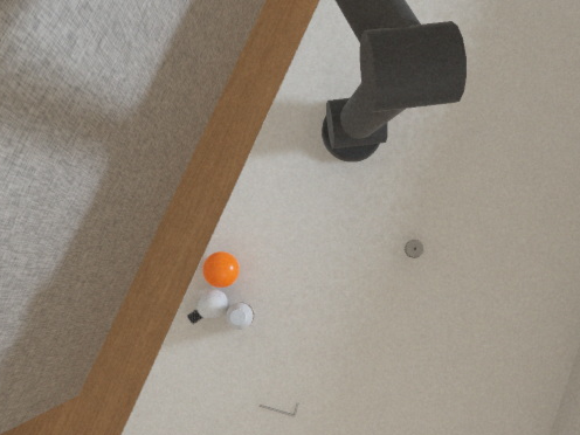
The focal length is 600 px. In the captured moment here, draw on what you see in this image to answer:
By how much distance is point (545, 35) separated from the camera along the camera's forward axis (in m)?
1.396

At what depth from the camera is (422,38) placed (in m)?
0.723

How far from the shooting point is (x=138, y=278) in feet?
7.407

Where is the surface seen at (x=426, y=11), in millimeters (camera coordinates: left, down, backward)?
(-322, -488, -1400)

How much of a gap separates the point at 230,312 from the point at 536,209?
71.7 cm

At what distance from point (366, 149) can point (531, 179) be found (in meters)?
0.387

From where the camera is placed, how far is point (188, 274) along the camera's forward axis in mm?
2262

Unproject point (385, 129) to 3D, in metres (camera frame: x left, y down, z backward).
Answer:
(-0.196, -0.181, -1.227)

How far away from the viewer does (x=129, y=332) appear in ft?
7.327

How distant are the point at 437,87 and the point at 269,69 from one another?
170.7 cm

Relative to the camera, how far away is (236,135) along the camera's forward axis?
2330 mm

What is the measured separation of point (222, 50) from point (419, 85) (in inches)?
58.41

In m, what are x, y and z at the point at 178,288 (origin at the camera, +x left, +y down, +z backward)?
(0.414, 0.262, -2.255)

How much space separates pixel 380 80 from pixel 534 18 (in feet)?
2.904

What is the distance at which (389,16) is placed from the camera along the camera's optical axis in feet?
2.475

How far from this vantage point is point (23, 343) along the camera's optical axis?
1487 mm

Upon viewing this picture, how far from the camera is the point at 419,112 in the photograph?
1.369 meters
